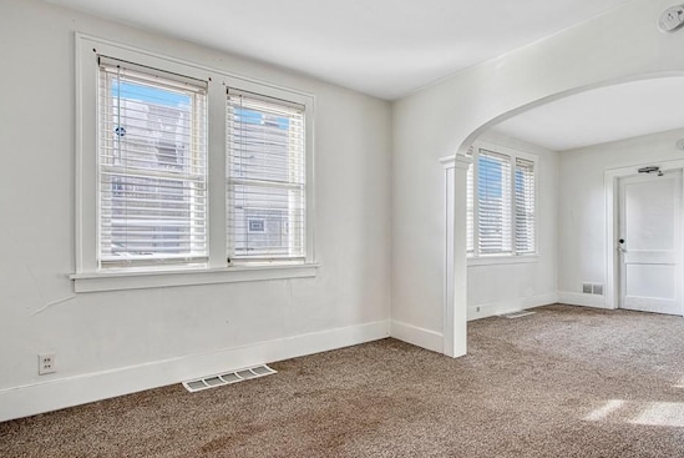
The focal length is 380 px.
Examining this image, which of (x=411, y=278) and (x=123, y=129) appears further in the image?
(x=411, y=278)

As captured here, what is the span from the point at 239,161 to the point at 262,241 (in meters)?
0.71

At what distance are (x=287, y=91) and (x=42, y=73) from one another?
1735 millimetres

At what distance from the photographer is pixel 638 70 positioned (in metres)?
2.30

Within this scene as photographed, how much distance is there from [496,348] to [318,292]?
1.87 m

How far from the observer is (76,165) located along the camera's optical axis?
2.68 meters

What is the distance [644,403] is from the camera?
2.41 m

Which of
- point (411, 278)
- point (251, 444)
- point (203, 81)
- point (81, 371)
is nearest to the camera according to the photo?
point (251, 444)

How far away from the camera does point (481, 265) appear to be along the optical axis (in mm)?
5206

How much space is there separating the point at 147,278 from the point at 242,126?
1449 mm

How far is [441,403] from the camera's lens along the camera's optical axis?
2503 mm

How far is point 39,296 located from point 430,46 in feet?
10.7

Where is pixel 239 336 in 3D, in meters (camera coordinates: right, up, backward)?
(-0.86, -0.92, -3.29)

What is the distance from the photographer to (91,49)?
2.75m

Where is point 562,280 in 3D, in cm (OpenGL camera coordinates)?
(380, -88, -632)

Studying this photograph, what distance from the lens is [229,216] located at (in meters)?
3.27

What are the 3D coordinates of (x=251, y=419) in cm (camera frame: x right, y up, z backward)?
(-55, -118, -235)

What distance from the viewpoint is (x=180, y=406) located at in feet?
8.43

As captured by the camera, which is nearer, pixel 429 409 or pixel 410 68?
pixel 429 409

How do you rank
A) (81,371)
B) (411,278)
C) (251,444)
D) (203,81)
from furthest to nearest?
(411,278) > (203,81) > (81,371) > (251,444)

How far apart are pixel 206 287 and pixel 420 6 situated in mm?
2582

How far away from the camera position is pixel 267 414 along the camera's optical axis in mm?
2414

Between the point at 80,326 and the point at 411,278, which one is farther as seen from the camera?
the point at 411,278
